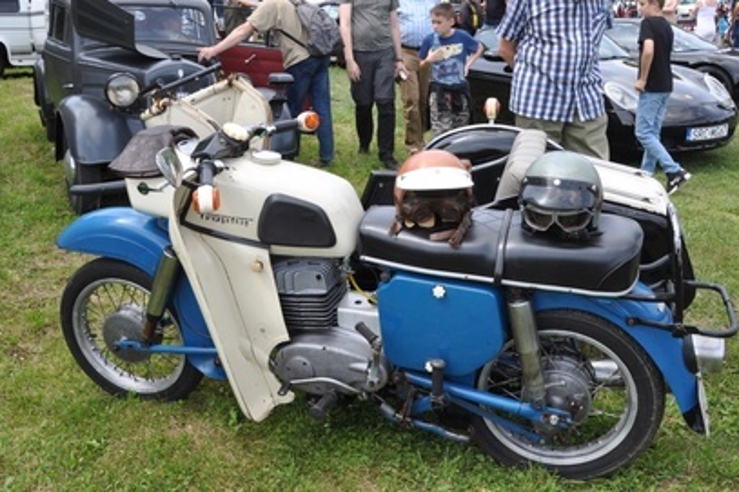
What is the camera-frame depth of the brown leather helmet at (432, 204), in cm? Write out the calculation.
Edge pixels: (433, 149), (433, 241)
Actual span parallel to the image plane ≈ 30.5 cm
Span in the image = 241 - 149 = 92 px
Focal length ≈ 710 px
Distance = focal length × actual span / span in the image = 710 × 30.5 / 92 = 235.4 cm
